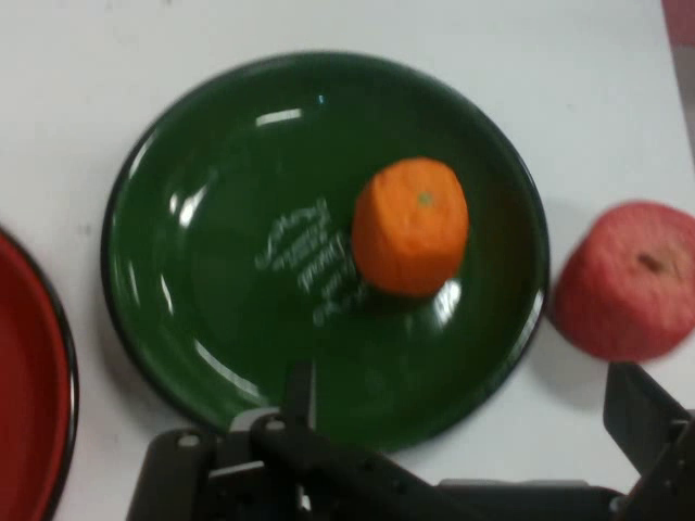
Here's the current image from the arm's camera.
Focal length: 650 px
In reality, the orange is 2.4 inches wide.
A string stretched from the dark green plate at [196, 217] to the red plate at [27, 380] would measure 4.4 inches.
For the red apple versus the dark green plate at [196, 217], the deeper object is the dark green plate.
